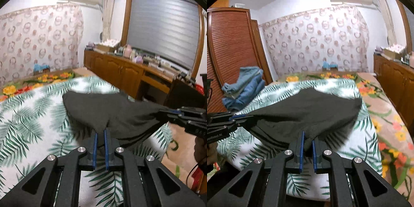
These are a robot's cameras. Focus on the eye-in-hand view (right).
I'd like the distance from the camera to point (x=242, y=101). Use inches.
16.3 in
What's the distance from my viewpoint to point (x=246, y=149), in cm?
22.6 cm
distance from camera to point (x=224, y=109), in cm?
71.5 cm
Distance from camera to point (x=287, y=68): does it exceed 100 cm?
yes
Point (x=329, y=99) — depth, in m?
0.314 m
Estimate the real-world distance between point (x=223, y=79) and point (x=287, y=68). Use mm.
1683 mm
